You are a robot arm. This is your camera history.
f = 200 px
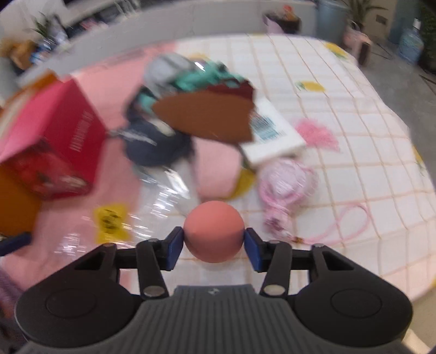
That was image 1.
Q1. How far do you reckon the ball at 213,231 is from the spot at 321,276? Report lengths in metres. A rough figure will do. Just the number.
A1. 0.07

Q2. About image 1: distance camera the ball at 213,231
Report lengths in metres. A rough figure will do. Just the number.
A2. 0.12

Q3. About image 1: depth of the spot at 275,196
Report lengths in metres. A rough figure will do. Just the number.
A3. 0.19

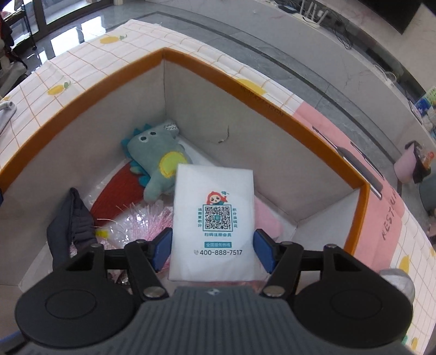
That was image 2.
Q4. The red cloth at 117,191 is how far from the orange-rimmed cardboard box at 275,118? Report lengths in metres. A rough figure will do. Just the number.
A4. 0.16

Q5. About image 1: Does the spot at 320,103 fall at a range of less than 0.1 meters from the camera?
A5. no

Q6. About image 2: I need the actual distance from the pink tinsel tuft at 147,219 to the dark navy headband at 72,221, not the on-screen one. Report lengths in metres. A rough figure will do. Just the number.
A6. 0.08

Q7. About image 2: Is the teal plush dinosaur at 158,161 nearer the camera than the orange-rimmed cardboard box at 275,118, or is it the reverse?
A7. orange-rimmed cardboard box

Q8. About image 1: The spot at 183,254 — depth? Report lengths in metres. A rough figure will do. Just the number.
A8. 0.19

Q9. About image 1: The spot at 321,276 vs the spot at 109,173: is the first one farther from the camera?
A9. no

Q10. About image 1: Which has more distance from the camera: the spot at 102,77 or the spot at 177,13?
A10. spot at 177,13

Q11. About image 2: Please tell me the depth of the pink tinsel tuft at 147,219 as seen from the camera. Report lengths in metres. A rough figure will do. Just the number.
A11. 0.20

